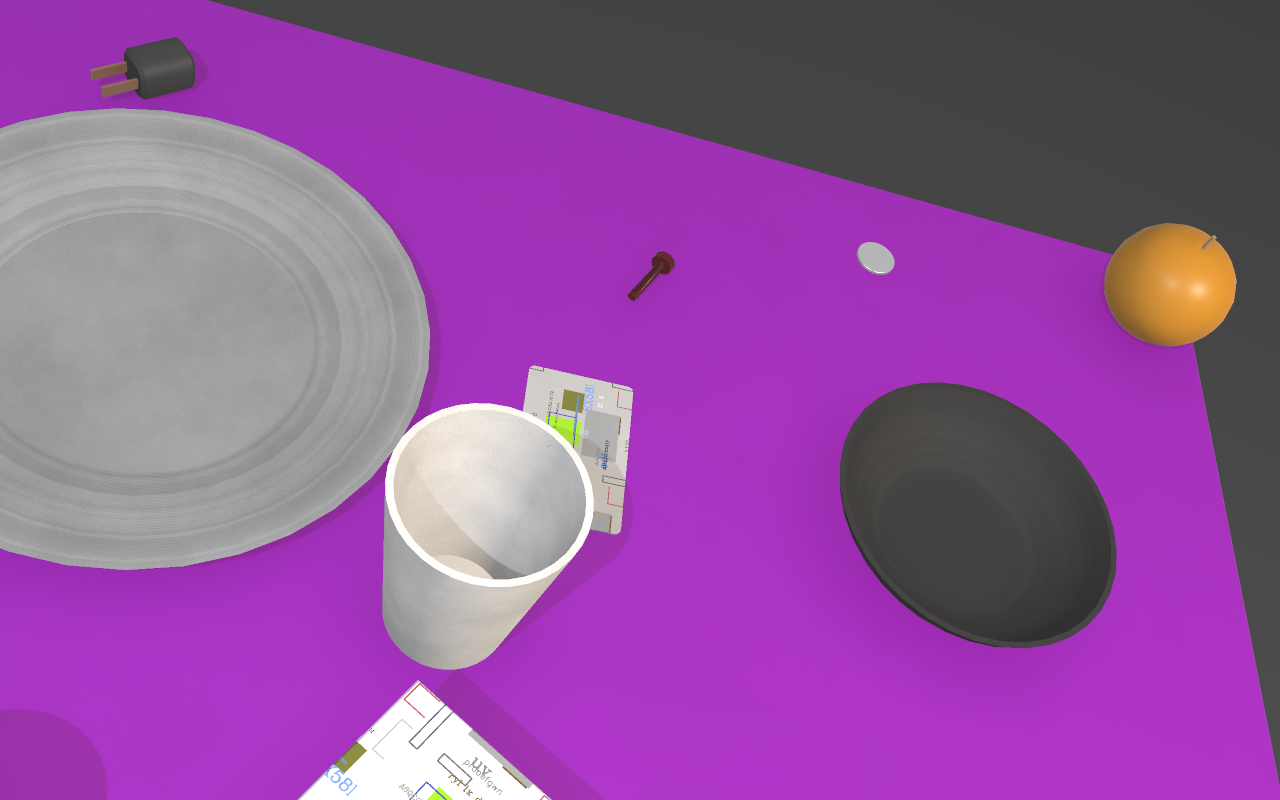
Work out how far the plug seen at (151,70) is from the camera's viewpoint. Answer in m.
0.685 m

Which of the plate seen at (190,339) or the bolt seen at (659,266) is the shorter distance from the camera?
the plate

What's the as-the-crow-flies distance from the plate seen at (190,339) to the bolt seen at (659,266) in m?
0.244 m

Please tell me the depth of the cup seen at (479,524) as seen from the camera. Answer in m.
0.581 m

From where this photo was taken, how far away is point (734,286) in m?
0.743 m

